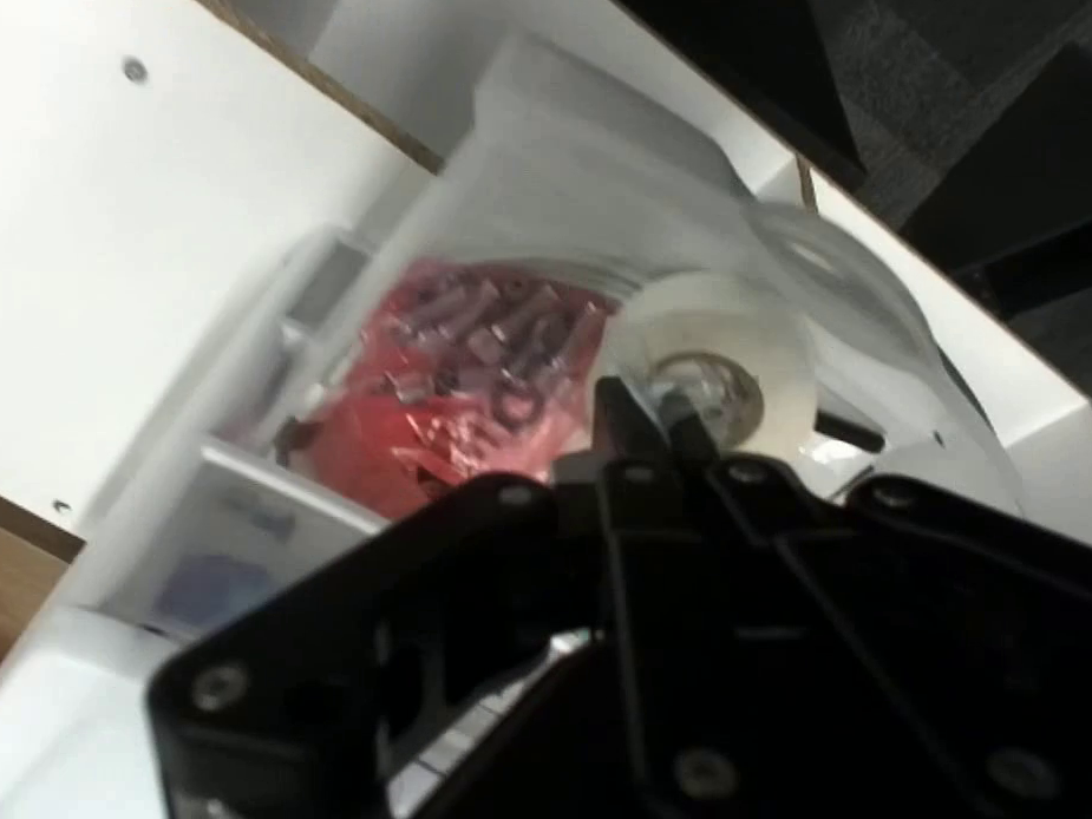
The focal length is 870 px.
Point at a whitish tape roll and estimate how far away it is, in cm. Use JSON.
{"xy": [771, 335], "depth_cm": 19.5}
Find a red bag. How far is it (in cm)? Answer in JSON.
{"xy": [439, 405], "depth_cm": 22.8}
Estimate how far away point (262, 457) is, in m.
0.228
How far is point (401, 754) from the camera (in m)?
0.092
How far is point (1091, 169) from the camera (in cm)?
79.8
